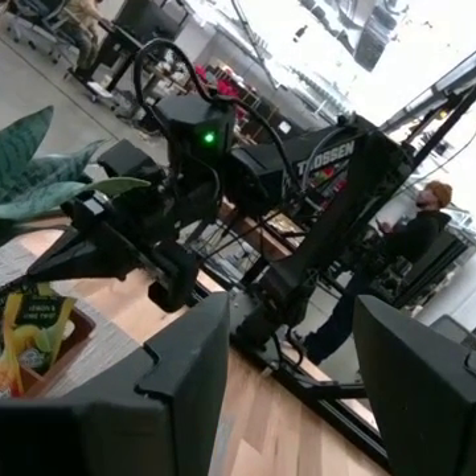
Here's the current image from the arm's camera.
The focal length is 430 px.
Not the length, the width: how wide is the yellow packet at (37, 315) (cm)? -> ~5.4 centimetres.
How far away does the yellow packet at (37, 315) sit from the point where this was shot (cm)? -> ~36.6 centimetres.
